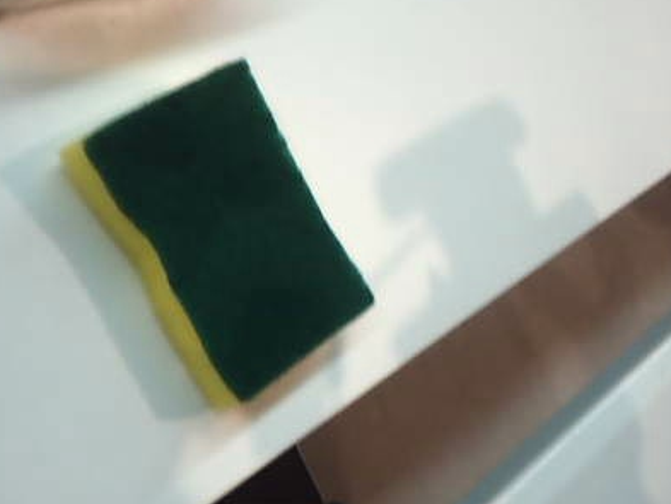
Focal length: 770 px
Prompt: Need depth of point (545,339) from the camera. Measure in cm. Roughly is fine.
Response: 146

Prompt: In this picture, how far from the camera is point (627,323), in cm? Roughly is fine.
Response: 159

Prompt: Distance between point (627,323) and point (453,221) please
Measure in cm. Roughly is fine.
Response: 135

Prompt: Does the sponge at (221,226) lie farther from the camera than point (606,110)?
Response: Nope

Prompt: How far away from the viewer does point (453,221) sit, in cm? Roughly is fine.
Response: 37

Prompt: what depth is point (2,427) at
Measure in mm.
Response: 249

